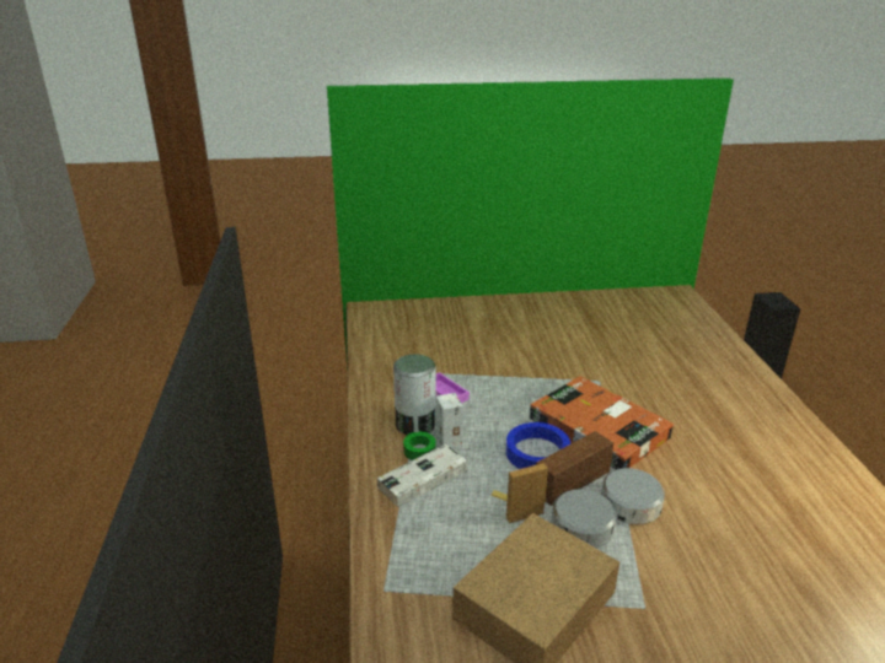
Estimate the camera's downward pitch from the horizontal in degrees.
29

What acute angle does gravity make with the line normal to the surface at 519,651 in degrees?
90

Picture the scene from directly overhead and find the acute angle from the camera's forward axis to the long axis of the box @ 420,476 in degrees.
52

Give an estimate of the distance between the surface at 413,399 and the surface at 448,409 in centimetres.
6

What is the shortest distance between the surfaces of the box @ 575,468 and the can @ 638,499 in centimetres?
2

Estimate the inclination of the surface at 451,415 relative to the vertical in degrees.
0

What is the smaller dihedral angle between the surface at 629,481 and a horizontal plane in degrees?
0

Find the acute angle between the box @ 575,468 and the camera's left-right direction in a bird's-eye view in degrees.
37

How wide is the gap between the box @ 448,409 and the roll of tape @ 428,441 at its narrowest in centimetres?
1

